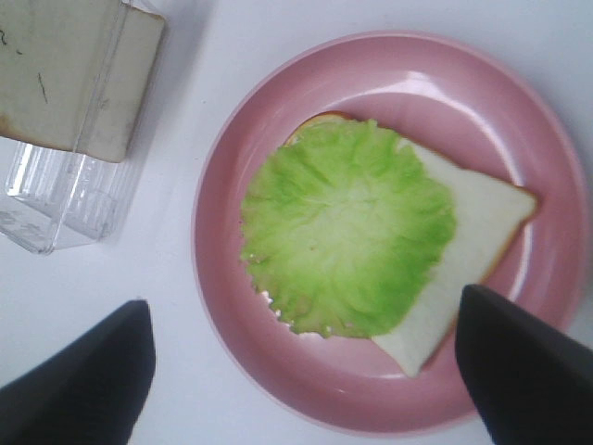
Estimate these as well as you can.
1. Where does the plate near (431, 88) lie vertically with respect to the gripper's line of approach, according to the wrist camera? No need to be exact.
Estimate: 42 millimetres up.
2. Is the bread slice near (493, 208) positioned to the left or right of the gripper in this frame?
Should be right.
3. Please estimate how far the plate near (431, 88) lies ahead of the gripper tips along its pointing axis. No need to be exact.
151 millimetres more.
4. how far is the bread slice near (493, 208) in front of gripper along the direction its pointing
No need to be exact.
103 millimetres forward.
5. Estimate how far the plate near (431, 88) sits to the left or right of the gripper tips. No need to be exact.
It's 75 millimetres right.
